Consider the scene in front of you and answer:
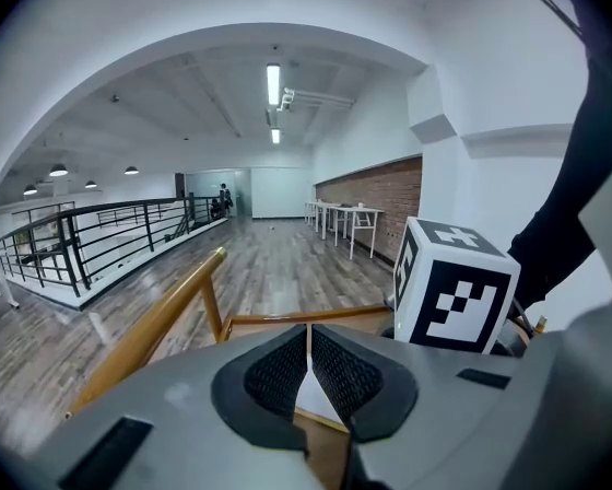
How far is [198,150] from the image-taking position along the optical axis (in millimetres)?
4639

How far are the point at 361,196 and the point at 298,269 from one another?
1.851m

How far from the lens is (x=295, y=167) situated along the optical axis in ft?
17.886

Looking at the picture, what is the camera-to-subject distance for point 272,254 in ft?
8.558

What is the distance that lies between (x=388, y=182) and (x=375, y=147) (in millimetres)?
560

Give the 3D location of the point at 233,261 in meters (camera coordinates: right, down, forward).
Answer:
(-1.049, 0.245, 2.273)

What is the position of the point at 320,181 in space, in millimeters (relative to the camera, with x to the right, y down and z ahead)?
(457, -1991, 4938)

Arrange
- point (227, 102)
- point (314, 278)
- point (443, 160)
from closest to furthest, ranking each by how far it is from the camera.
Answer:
1. point (443, 160)
2. point (314, 278)
3. point (227, 102)

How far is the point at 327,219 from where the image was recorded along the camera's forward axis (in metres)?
4.745

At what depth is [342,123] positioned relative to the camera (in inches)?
120.22

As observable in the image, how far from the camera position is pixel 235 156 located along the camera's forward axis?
4987 millimetres

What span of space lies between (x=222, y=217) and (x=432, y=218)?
5.946 metres

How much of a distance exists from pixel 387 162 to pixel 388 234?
0.988 m

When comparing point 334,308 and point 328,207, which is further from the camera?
point 328,207

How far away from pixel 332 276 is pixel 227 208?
4.988 meters

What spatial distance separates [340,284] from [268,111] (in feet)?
11.834

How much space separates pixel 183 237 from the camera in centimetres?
331.9

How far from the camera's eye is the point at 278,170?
17.613 ft

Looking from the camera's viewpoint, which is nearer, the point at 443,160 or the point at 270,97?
the point at 443,160

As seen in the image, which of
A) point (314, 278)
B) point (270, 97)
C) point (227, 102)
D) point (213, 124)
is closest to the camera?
point (314, 278)

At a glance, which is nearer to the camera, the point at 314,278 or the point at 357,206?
the point at 314,278

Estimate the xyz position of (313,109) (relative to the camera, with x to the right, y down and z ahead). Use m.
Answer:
(0.164, -3.186, 3.263)

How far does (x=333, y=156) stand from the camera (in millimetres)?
3744
